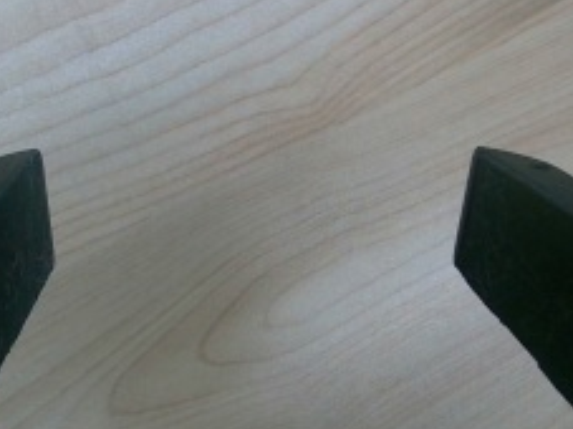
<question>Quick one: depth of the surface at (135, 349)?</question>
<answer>15.6 cm</answer>
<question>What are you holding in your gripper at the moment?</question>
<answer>Nothing.</answer>
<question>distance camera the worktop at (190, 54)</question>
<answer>16.9 cm</answer>
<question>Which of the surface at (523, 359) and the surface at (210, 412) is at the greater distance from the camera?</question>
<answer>the surface at (523, 359)</answer>
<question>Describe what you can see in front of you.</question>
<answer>I see a pale surface with a wood-grain pattern of curved and wavy lines filling the view. The dark fingers of my gripper show at the left and right edges, and there are no objects between them.</answer>
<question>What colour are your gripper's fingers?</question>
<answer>They are very dark, close to black with a slight green tint.</answer>
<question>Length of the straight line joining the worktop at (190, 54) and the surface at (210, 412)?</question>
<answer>10.9 cm</answer>
